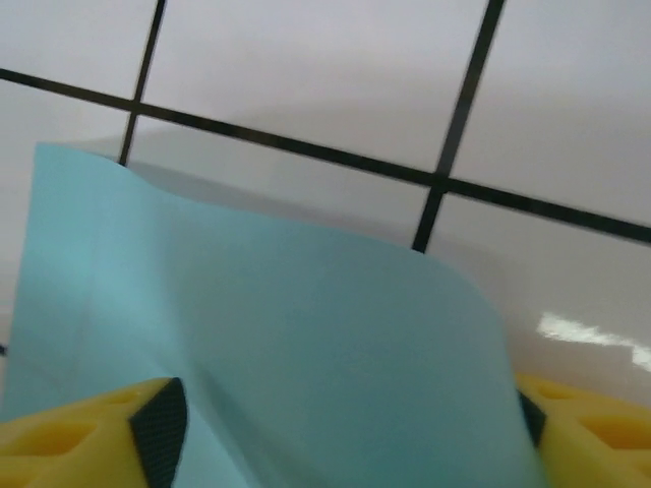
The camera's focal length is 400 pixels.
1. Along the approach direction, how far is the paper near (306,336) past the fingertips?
about 17 millimetres
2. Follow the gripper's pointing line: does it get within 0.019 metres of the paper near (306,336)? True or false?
true
